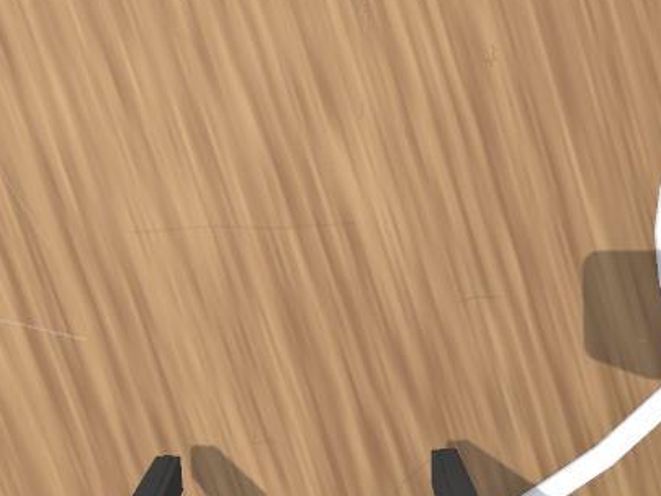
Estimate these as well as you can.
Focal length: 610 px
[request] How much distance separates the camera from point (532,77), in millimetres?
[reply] 156 millimetres
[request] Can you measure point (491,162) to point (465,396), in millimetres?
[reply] 66 millimetres
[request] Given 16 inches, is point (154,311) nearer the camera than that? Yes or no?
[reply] Yes
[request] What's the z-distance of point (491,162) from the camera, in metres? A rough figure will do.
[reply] 0.16 metres
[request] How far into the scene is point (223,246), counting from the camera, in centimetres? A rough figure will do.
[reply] 17 centimetres
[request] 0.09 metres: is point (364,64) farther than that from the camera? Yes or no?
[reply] Yes
